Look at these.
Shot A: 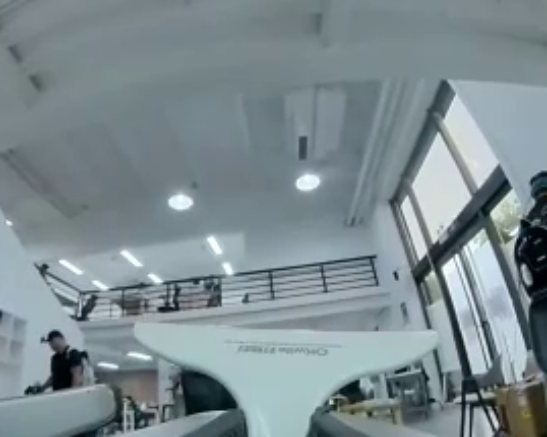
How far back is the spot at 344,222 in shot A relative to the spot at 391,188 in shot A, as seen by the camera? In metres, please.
1.5 metres
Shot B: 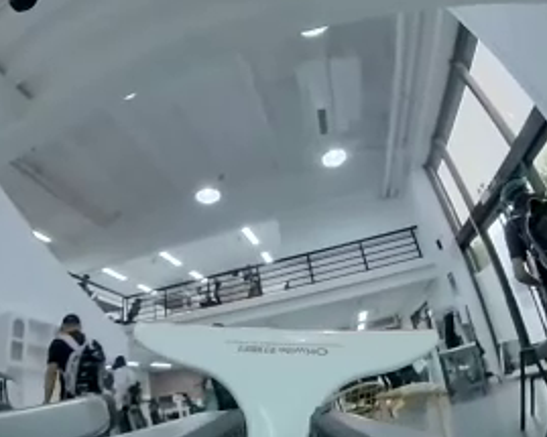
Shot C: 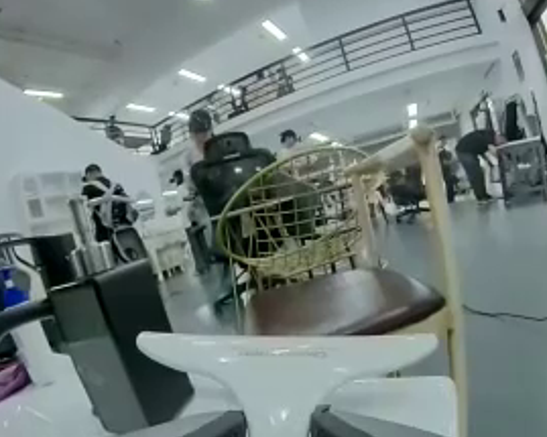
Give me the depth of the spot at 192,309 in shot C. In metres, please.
2.6 metres
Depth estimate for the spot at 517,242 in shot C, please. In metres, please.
2.0 metres
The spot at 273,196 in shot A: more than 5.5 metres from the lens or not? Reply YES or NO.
YES
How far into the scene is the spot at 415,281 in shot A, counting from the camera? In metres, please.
5.7 metres
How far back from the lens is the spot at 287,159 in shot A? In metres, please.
6.7 metres
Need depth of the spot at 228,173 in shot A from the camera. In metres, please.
6.9 metres
